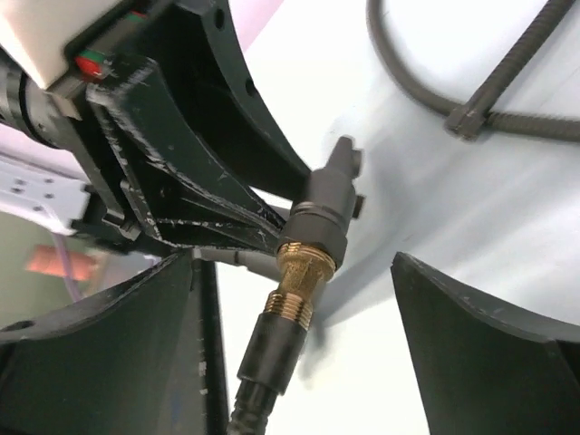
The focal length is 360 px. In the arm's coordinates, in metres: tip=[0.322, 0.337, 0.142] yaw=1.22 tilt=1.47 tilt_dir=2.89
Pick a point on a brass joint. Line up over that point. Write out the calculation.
Brass joint: at (306, 266)
Spot straight below the gripper: (300, 264)
Gap right in the picture ~ 0.003 m
Gap up in the picture ~ -0.001 m
Picture right, in the arm's axes = (cos(yaw), sin(yaw)) = (cos(1.22), sin(1.22)) = (0.344, 0.939)
Picture up, in the arm's axes = (-sin(yaw), cos(yaw)) = (-0.939, 0.344)
Move = gap right * picture right + gap up * picture up = 0.003 * (0.344, 0.939) + (-0.001) * (-0.939, 0.344) = (0.002, 0.002) m
Target = tip + move = (0.322, 0.337) + (0.002, 0.002) = (0.324, 0.339) m
Distance to move = sqrt(0.002**2 + 0.002**2) = 0.003 m
Lined up to begin with (within 0.02 m)? 0.003 < 0.02, so yes
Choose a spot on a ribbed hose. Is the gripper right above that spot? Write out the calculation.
Ribbed hose: at (563, 129)
Spot straight below the gripper: (300, 264)
Gap right in the picture ~ 0.104 m
Gap up in the picture ~ 0.083 m
Picture right, in the arm's axes = (cos(yaw), sin(yaw)) = (cos(1.22), sin(1.22)) = (0.344, 0.939)
Picture up, in the arm's axes = (-sin(yaw), cos(yaw)) = (-0.939, 0.344)
Move = gap right * picture right + gap up * picture up = 0.104 * (0.344, 0.939) + 0.083 * (-0.939, 0.344) = (-0.042, 0.126) m
Target = tip + move = (0.322, 0.337) + (-0.042, 0.126) = (0.280, 0.463) m
Distance to move = sqrt((-0.042)**2 + 0.126**2) = 0.133 m
Lined up (within 0.02 m)? 0.133 >= 0.02, so no
